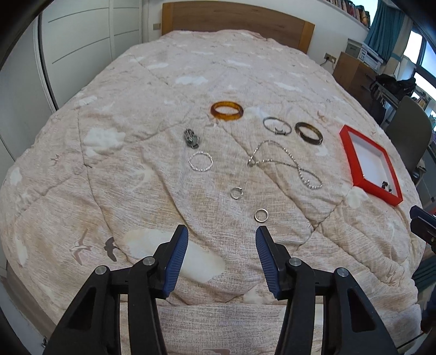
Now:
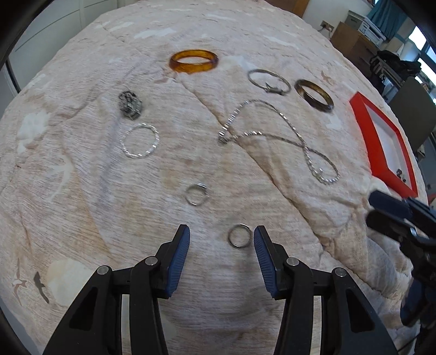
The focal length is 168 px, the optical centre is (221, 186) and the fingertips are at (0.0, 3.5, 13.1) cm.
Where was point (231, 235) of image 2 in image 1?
[256, 215]
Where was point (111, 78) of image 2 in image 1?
[174, 117]
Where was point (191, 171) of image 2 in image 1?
[233, 180]
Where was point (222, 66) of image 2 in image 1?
[246, 115]
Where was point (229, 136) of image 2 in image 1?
[253, 162]
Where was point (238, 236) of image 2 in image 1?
[259, 216]
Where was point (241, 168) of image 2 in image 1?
[260, 179]
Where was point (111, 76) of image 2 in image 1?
[173, 116]
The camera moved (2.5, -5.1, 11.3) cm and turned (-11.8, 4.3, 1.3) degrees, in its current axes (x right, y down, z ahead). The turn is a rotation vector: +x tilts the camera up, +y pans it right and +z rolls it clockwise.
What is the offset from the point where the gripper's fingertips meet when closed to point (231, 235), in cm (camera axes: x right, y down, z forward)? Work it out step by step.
Same point in image 1: (256, 215)
Lens distortion: small
Corrected for the turn = (256, 215) rotated by (11.8, -4.3, -1.3) degrees = (243, 179)
Parallax in y = 179 − 235 = -56 px
Pixels from centre = 179 − 186 = -7 px
Depth = (focal length × move down − pixels from centre × move ahead) ÷ parallax = (168 × (-5.1) − (-7) × 11.3) ÷ (-56) = (-856.8 − (-79.1)) ÷ (-56) = -777.7 ÷ (-56) = 13.9 cm
Right of the camera = (x − centre x) × depth ÷ focal length = (231 − 221) × 13.9 ÷ 168 = 0.8 cm
Down from the camera = (y − centre y) × depth ÷ focal length = (235 − 186) × 13.9 ÷ 168 = 4.1 cm
Offset = (right, down, depth) − fingertips = (0.8, 4.1, 13.9) − (0.0, 3.5, 13.1) = (0.8, 0.6, 0.8) cm
Between the fingers? maybe
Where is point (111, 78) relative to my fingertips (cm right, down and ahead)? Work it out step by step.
Same point in image 1: (174, 117)
Lens distortion: too large to triangulate
Estimated depth ≈ 15.6 cm
Right of the camera ≈ -14.9 cm
Down from the camera ≈ -14.6 cm
Offset = (right, down, depth) − fingertips = (-14.9, -14.6, 15.6) − (0.0, 3.5, 13.1) = (-14.9, -18.1, 2.5) cm
Between the fingers? no
